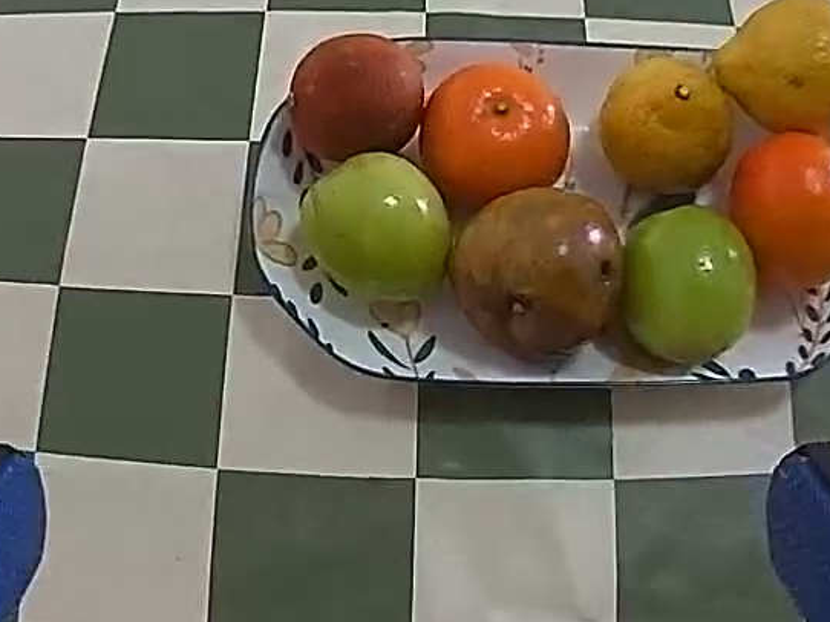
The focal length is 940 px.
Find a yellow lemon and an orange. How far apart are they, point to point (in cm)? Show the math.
Yellow lemon: at (662, 120), depth ≈ 36.5 cm
Orange: at (490, 134), depth ≈ 36.6 cm
Offset in the image plane ≈ 7.0 cm
Depth offset = 36.6 - 36.5 = 0.1 cm
Straight-line distance = √(offset in the image plane² + depth offset²) = √(7.0² + 0.1²) = 7.0 cm
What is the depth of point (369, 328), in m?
0.372
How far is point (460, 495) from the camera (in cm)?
35.4
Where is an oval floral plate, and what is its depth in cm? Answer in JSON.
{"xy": [397, 342], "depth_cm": 36.8}
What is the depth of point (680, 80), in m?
0.367
